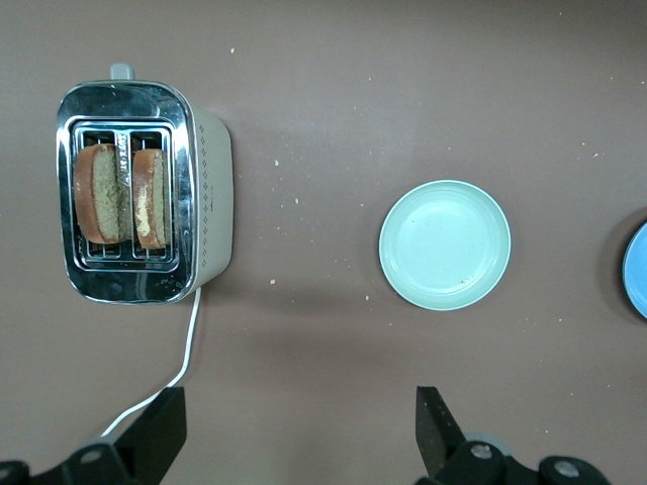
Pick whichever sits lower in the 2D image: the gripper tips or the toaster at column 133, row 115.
The gripper tips.

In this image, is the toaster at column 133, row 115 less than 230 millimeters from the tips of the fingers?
No.

